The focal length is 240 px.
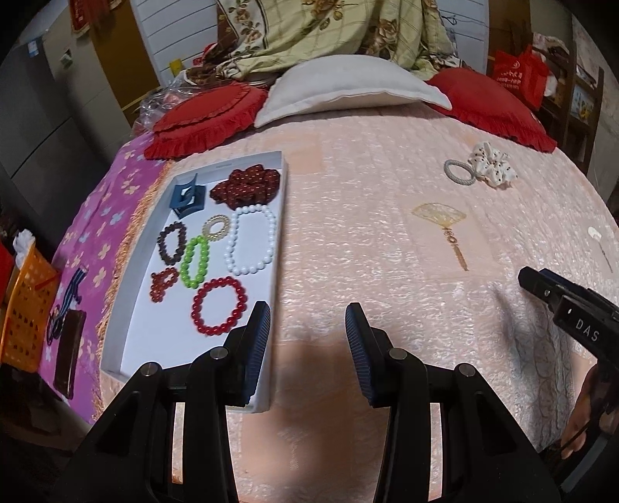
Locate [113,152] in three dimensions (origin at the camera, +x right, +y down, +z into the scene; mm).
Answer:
(-1397, -734, 1184)

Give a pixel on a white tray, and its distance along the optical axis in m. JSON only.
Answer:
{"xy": [154, 335], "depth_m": 0.228}

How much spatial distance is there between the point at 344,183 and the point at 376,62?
372mm

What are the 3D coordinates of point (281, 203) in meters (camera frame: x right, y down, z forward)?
(-0.030, -0.060, 0.281)

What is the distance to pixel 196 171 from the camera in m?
0.36

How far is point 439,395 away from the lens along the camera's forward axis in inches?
2.29

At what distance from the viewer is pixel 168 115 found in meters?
0.48

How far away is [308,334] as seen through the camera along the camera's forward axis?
210 mm

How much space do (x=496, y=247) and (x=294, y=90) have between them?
1.558ft

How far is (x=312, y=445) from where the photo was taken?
0.15 metres

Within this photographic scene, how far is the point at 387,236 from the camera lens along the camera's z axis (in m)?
0.26

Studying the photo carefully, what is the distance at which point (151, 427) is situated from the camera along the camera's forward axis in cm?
4.4

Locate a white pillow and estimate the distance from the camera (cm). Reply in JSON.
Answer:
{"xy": [348, 89], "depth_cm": 39.7}

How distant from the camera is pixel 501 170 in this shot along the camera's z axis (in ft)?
0.85

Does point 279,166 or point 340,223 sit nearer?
point 340,223

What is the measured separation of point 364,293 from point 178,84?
3.507ft

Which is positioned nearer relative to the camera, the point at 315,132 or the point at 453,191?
the point at 453,191

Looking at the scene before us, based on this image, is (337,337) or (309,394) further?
(337,337)

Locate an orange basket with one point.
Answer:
(27,310)

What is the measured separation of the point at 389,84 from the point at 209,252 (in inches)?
18.18
